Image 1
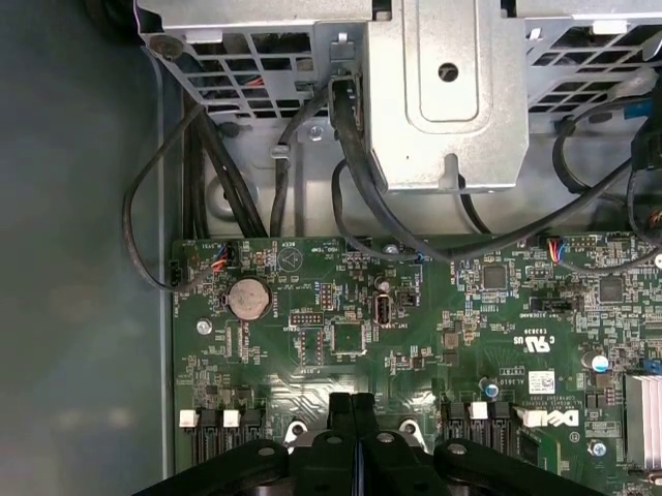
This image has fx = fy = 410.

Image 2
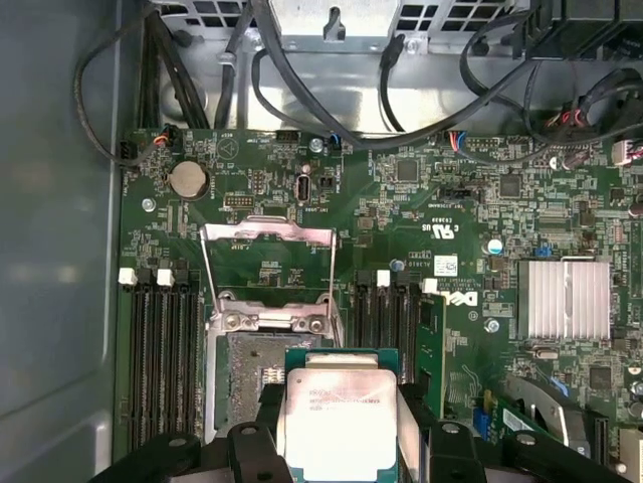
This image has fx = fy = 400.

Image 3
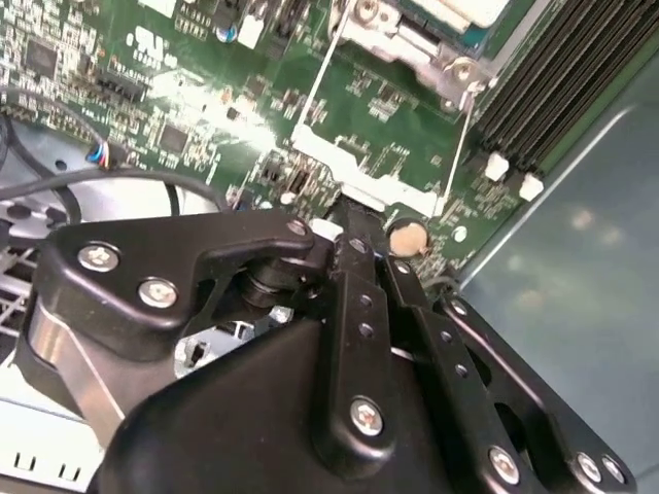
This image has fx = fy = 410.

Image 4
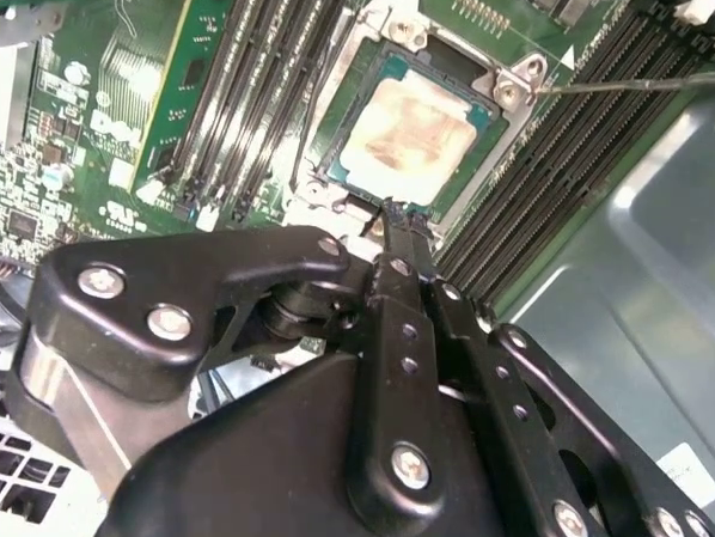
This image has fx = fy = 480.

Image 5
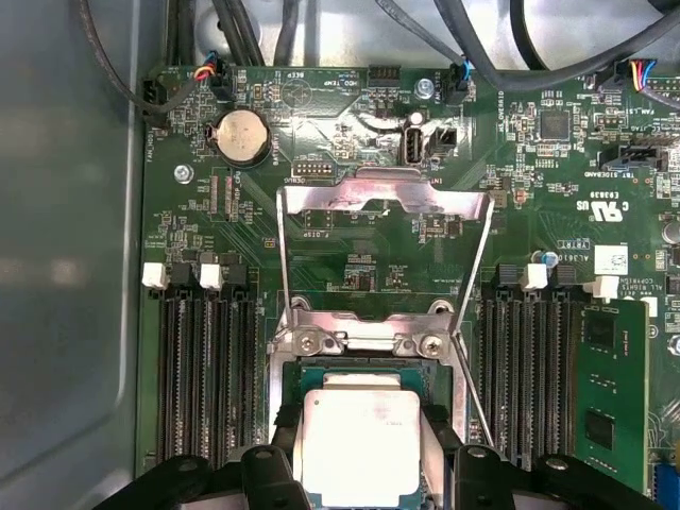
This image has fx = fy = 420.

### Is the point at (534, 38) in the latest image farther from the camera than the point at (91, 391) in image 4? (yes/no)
Yes

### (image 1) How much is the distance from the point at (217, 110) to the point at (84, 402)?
138mm

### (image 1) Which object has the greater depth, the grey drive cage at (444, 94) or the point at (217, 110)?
The point at (217, 110)

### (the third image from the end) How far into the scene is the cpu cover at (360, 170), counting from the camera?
194mm

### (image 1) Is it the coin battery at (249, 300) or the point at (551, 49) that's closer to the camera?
The point at (551, 49)

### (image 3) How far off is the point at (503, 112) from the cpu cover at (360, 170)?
67mm

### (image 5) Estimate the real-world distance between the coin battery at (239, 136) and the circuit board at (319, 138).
31mm

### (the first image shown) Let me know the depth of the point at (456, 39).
125mm

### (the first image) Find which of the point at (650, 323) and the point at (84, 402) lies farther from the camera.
The point at (650, 323)

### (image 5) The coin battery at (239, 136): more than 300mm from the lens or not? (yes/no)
No

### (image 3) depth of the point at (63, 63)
167mm

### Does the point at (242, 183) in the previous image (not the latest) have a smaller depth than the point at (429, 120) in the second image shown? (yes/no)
Yes

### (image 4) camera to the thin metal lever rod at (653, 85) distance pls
126mm

